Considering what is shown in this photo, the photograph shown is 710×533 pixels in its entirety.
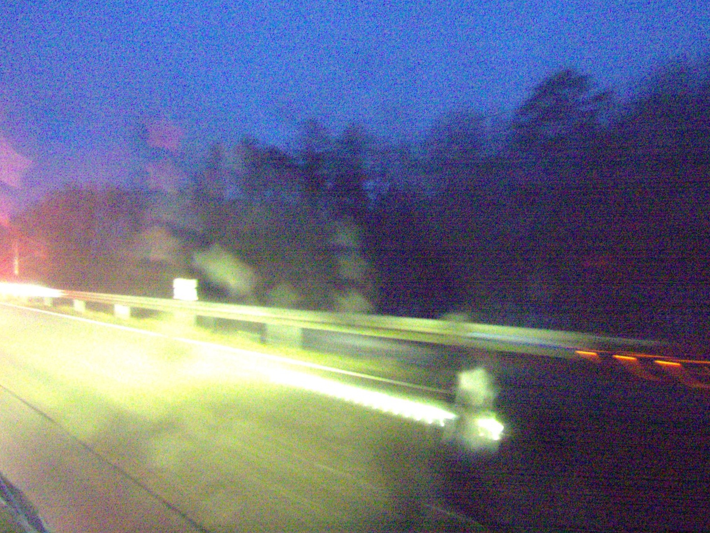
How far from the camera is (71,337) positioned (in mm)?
10735

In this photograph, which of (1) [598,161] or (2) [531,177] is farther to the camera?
(2) [531,177]

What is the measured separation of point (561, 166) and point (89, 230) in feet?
241

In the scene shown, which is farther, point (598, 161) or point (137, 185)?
point (137, 185)

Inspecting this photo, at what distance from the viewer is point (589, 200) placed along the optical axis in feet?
87.2

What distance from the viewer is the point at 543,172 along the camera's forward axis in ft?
116

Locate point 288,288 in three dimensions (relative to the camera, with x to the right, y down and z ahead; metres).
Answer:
(-7.22, 2.40, 52.31)

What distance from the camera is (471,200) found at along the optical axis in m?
38.8

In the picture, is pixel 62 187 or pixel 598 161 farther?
pixel 62 187

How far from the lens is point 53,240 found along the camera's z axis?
74.6 meters

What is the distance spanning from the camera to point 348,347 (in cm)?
3002

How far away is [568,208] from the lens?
28.5m

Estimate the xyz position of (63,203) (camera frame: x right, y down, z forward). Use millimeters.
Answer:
(-46730, -9849, 77499)

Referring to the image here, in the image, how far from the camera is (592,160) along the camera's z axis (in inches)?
1351

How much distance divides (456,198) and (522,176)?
24.0ft

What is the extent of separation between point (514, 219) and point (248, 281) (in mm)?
36690

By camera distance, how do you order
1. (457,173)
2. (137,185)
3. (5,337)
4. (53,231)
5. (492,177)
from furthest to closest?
(53,231) > (137,185) > (492,177) > (457,173) > (5,337)

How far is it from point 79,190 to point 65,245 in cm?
977

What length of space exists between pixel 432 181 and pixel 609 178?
12.0 m

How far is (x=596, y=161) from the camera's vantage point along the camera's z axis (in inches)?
1347

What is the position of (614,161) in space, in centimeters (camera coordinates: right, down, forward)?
(1787, -702, 3103)

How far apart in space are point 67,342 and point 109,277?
79.5 metres

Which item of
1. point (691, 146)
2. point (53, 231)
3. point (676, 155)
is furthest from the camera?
point (53, 231)
